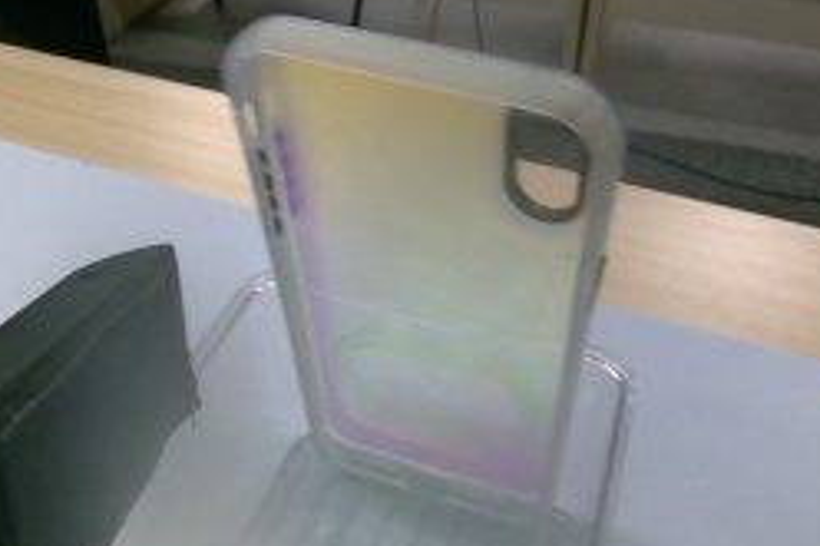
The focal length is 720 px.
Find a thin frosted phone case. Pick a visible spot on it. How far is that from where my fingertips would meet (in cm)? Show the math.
Where the fingertips would meet: pixel (515, 265), depth ≈ 11.2 cm
Thin frosted phone case: pixel (431, 153), depth ≈ 13.2 cm
Ahead = object depth - fingertip depth = 13.2 - 11.2 = 2.0 cm
Right of the fingertips ≈ -1.4 cm
Down from the fingertips ≈ -1.9 cm
Straight-line distance = √(ahead² + right² + down²) = √(2.0² + (-1.4)² + (-1.9)²) = 3.1 cm
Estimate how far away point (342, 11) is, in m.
1.948
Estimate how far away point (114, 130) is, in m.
0.395
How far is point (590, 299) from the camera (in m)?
0.149
